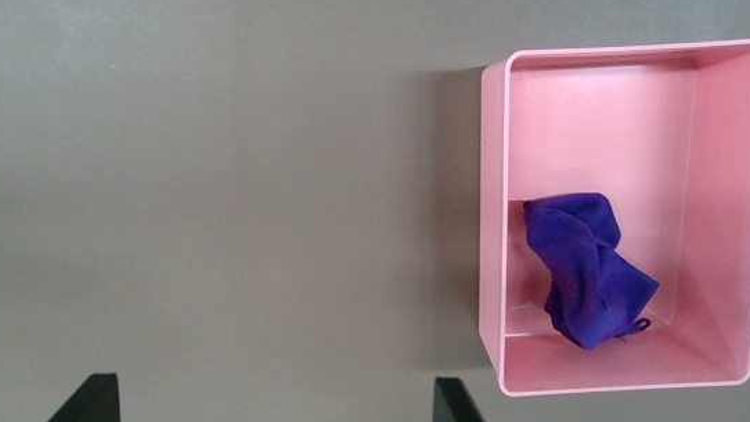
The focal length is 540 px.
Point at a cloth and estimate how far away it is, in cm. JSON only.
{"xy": [584, 267], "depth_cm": 54.0}
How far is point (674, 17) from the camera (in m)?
0.53
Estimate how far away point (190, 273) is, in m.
0.59
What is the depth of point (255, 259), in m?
0.59
